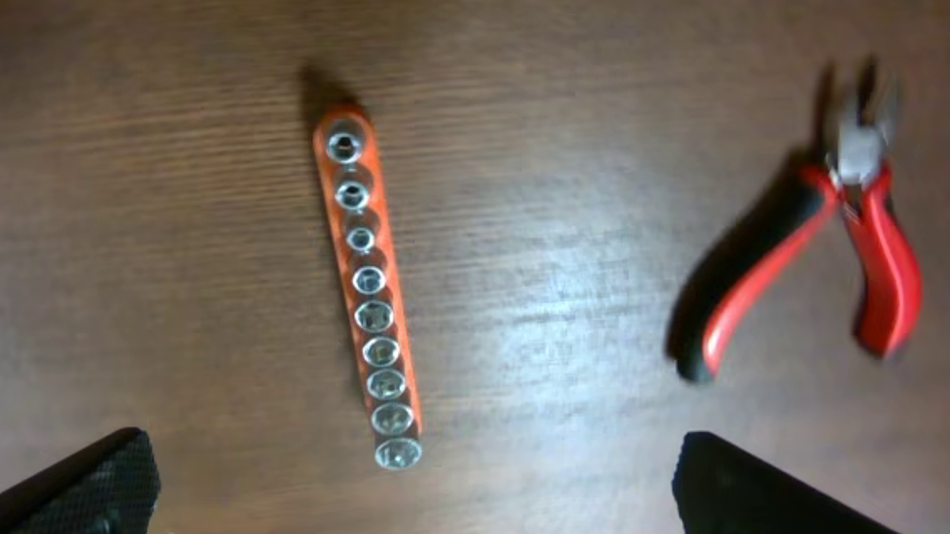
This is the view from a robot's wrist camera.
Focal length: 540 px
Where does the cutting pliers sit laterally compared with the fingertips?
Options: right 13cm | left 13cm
right 13cm
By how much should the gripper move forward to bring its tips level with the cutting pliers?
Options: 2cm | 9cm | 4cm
9cm
